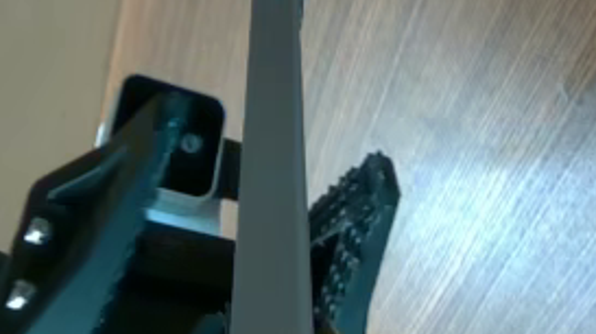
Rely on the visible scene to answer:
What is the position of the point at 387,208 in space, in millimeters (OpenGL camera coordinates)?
(22, -10, -178)

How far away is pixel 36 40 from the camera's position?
599 millimetres

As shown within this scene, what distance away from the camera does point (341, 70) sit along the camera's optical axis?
0.490 metres

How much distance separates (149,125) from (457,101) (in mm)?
303

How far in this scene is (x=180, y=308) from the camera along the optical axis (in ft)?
0.703

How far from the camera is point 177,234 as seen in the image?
22.8 centimetres

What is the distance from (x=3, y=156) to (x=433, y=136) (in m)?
0.417

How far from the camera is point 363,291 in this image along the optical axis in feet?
0.612

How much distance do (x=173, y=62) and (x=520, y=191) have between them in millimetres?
323

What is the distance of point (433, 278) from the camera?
0.492 m

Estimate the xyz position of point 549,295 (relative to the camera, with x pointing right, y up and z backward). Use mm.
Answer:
(148, -75, -436)

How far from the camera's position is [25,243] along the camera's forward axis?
0.650 feet

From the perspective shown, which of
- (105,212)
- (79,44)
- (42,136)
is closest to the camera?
(105,212)

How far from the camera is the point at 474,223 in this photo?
456 millimetres

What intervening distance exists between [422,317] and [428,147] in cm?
12.6

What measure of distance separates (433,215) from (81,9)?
1.171 ft

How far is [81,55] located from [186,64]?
0.118 meters

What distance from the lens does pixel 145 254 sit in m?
0.220

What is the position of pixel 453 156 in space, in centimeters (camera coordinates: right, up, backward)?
(9.7, 0.8, -45.1)

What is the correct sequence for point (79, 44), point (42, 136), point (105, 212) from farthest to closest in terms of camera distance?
point (42, 136) → point (79, 44) → point (105, 212)

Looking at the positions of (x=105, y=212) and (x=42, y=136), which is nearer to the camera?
(x=105, y=212)

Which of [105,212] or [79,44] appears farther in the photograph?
[79,44]
